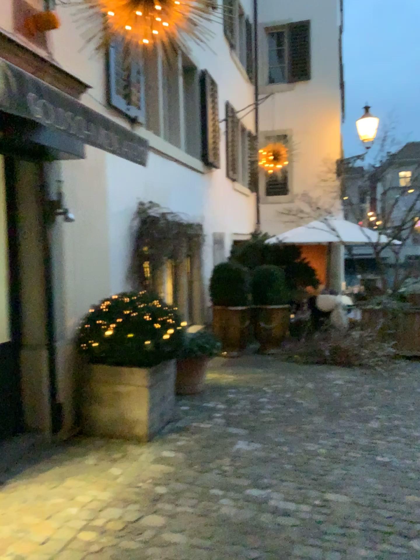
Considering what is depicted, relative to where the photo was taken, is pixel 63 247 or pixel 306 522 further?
pixel 63 247

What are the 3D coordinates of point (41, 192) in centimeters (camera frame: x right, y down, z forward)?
(-123, -60, 344)

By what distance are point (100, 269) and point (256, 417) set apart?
6.30 feet

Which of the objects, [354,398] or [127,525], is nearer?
[127,525]

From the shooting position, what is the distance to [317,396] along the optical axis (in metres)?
4.88

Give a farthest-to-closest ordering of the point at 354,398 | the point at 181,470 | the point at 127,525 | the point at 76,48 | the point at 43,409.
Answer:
the point at 354,398, the point at 76,48, the point at 43,409, the point at 181,470, the point at 127,525

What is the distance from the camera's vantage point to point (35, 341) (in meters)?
3.45

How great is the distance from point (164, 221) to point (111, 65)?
59.9 inches

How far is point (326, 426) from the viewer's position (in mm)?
3939

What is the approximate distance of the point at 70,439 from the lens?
3.52m

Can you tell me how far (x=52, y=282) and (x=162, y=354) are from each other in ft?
3.27

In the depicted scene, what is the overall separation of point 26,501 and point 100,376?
1179 millimetres

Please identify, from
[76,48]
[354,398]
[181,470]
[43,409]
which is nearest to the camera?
[181,470]

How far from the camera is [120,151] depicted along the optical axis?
2.86 metres

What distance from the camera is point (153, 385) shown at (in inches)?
146

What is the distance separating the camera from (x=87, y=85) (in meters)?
3.83

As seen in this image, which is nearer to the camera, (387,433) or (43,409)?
(43,409)

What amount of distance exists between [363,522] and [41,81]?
2924mm

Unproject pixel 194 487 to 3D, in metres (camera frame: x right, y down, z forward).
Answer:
(-0.09, 1.28, 2.79)

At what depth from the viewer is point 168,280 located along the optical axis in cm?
488

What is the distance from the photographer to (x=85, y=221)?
13.0 ft

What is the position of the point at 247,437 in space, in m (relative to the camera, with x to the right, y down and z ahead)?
(0.30, 1.28, 3.64)

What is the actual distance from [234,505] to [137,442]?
1.13 metres
